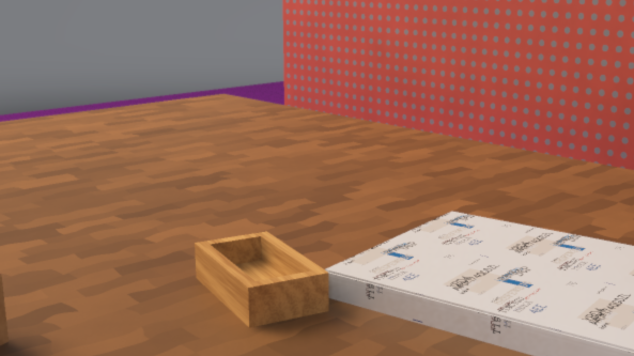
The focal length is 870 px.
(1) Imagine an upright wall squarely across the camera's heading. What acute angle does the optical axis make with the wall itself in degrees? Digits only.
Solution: 76
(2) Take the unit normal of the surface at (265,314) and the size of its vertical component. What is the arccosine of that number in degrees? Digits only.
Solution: 90
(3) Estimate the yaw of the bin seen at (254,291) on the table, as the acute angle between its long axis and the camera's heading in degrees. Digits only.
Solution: 27
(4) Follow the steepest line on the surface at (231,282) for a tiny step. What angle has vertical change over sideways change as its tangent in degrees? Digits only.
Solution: 89
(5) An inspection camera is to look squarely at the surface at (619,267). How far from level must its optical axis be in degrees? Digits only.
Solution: 90
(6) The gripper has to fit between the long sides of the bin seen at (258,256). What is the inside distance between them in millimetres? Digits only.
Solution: 30
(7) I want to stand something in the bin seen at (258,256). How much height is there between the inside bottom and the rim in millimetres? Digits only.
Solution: 14
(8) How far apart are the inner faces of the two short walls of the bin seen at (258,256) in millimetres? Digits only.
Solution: 63
